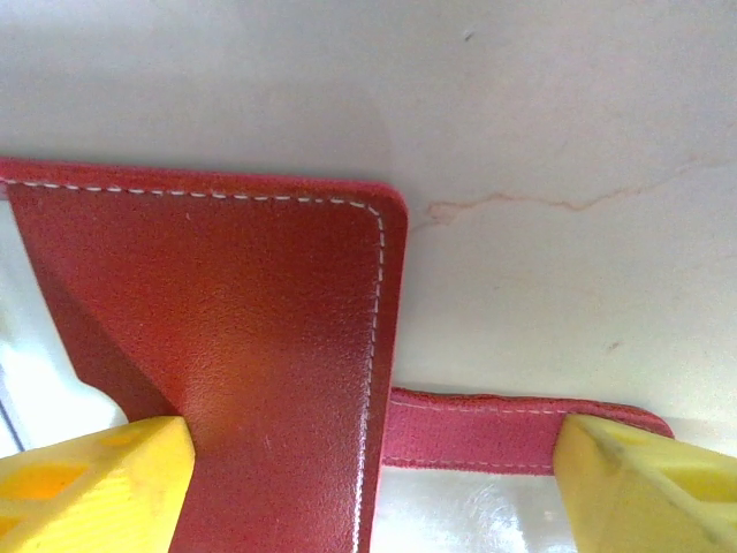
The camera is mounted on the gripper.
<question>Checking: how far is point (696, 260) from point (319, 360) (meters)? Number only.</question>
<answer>0.064</answer>
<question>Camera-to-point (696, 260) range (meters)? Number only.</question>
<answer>0.071</answer>
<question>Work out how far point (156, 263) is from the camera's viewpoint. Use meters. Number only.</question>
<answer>0.073</answer>
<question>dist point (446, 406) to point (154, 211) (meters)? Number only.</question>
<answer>0.062</answer>
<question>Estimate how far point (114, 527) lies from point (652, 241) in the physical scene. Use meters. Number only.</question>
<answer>0.093</answer>
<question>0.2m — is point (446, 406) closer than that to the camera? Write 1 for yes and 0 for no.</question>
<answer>1</answer>
